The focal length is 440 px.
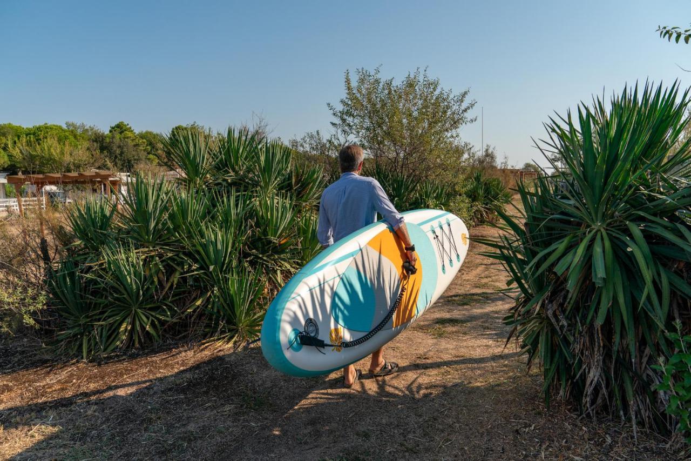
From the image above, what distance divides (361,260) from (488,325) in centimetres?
231

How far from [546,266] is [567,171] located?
907 millimetres

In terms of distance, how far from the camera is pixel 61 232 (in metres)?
5.24

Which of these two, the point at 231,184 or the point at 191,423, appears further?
the point at 231,184

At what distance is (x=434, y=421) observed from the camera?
307 centimetres

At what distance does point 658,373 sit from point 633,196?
1023 mm

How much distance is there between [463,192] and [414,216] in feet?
26.9

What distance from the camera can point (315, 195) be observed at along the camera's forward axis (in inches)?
271

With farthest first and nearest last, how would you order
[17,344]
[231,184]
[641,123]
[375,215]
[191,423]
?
[231,184] → [17,344] → [375,215] → [191,423] → [641,123]

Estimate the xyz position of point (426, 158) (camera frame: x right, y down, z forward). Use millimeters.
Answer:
(1969, -1752, 10789)

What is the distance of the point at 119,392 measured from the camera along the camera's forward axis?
375cm

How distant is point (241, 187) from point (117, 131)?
67.7 m

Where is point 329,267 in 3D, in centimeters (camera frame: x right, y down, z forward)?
(-12, 28, 332)

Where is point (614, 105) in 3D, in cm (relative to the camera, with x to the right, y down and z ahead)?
(176, -82, 289)

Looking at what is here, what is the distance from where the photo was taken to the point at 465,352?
429 cm

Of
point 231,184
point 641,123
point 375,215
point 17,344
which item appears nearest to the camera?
point 641,123

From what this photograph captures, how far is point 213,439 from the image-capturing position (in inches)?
120

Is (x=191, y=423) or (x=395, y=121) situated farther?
(x=395, y=121)

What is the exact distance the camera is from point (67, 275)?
4.66 m

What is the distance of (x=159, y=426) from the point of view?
3221 mm

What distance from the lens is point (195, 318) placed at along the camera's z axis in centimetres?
489

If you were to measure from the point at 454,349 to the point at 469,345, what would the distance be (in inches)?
7.7
